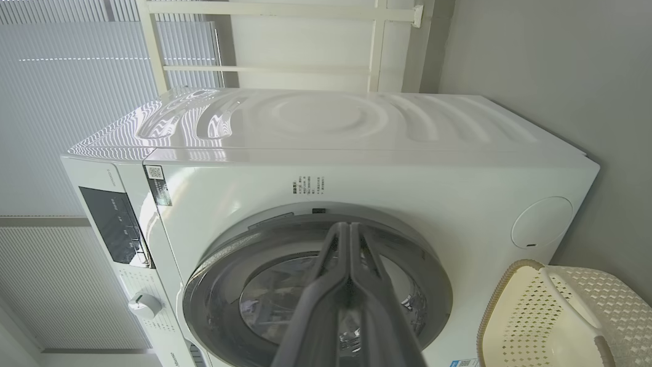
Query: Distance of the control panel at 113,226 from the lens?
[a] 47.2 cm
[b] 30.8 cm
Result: [a] 47.2 cm
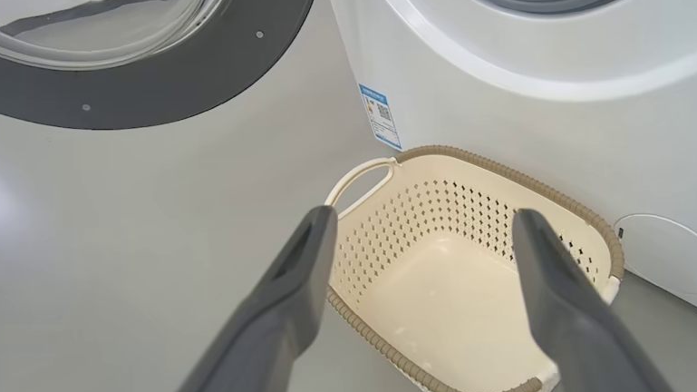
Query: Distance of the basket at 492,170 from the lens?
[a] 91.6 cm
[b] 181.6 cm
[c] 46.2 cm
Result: [c] 46.2 cm
